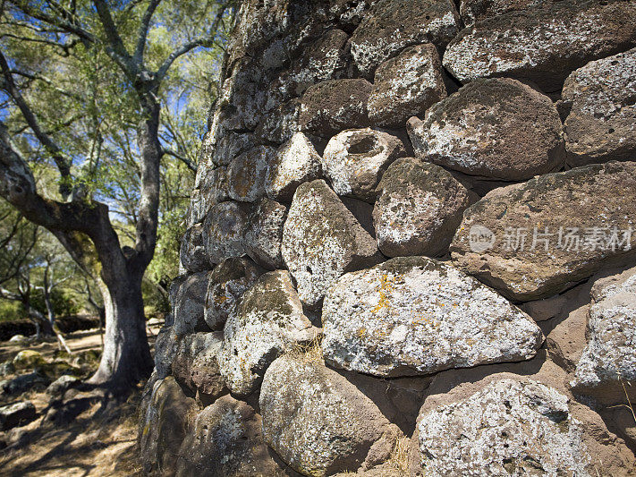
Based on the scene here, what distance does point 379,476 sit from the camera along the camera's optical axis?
6.13ft

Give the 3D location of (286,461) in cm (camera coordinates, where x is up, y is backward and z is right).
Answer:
(-114, -208, -16)

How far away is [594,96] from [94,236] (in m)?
6.58

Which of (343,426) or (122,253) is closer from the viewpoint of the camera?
(343,426)

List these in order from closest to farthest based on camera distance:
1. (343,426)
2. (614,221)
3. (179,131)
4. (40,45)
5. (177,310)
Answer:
1. (614,221)
2. (343,426)
3. (177,310)
4. (40,45)
5. (179,131)

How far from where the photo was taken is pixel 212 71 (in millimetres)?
11415

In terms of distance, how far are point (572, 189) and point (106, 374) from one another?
22.2ft

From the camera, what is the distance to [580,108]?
1.77 meters

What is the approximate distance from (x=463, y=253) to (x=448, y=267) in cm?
9

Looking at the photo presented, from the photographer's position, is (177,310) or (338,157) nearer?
(338,157)

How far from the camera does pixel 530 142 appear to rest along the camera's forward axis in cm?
178

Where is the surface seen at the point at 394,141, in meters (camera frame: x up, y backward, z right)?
(0.51, -2.15, 0.40)

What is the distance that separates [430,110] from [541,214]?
28.1 inches

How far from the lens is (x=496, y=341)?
5.67 feet

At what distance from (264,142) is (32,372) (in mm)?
7800

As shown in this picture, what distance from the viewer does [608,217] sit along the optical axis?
1.62 m

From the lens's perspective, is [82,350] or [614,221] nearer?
[614,221]

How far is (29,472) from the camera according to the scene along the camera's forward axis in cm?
436

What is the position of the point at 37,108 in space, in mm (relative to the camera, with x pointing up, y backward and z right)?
(3172, -9808, -6869)

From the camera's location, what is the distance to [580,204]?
5.47ft

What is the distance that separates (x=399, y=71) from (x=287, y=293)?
137 cm

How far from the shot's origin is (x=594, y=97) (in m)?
1.73

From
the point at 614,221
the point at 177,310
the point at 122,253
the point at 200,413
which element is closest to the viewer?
the point at 614,221
